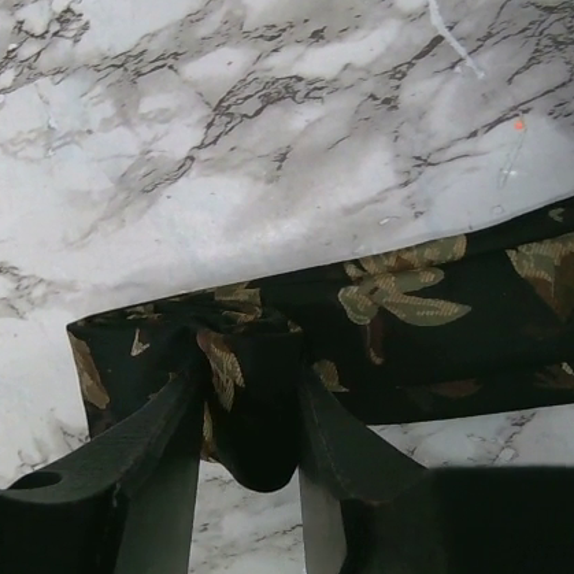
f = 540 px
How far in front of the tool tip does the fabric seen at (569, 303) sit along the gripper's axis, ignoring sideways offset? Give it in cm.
Approx. 0.7 centimeters

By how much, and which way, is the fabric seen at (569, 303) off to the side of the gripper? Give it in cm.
Right: 8.1 centimeters

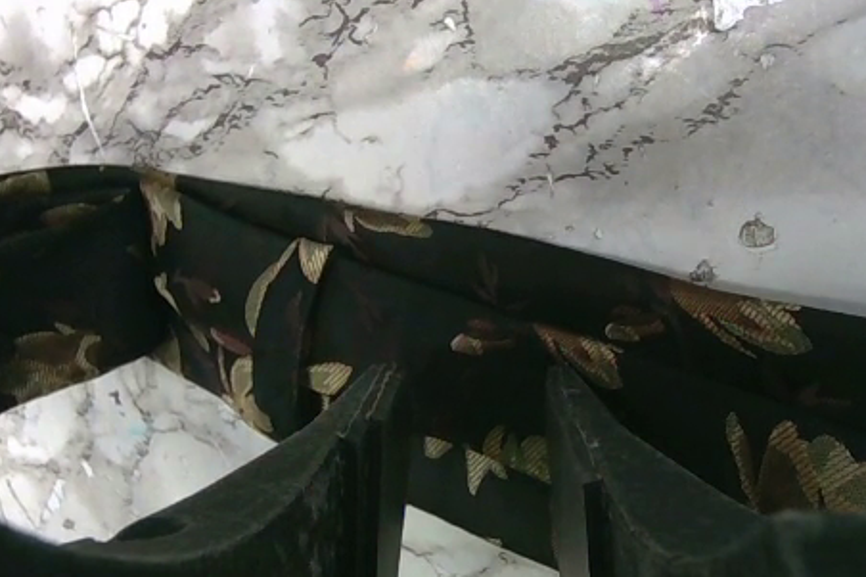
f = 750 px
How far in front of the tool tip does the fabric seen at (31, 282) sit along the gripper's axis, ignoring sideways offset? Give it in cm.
Approx. 4.2 centimeters

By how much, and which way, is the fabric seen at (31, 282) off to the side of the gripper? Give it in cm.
Left: 11.4 centimeters

